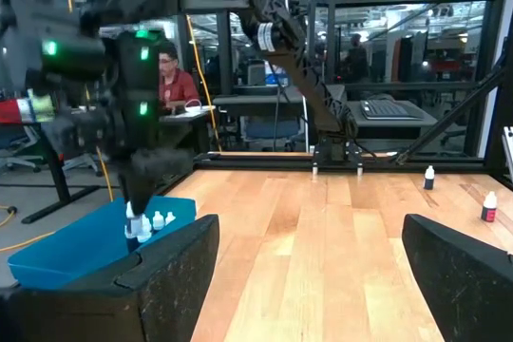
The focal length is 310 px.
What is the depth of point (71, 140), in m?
0.30
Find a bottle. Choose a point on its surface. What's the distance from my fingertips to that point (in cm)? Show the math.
Where the fingertips would meet: at (315, 228), depth ≈ 11.0 cm
Bottle: at (489, 205), depth ≈ 49.6 cm
Ahead = object depth − fingertip depth = 49.6 − 11.0 = 38.6 cm
Right of the fingertips ≈ 31.9 cm
Down from the fingertips ≈ 3.2 cm
Distance = √(ahead² + right² + down²) = √(38.6² + 31.9² + 3.2²) = 50.2 cm
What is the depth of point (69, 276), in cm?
29.0
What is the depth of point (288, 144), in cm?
265.7
